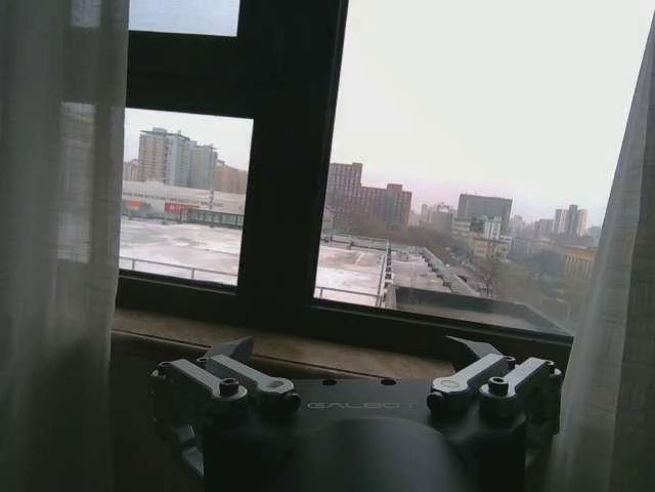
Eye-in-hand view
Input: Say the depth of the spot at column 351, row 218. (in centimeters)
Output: 59.6
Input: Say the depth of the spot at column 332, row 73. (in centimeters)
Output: 55.8
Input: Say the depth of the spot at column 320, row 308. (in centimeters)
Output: 57.4
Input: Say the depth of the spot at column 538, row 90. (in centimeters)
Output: 53.0
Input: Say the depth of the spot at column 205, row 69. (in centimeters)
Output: 60.2
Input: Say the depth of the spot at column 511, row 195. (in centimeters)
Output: 54.0
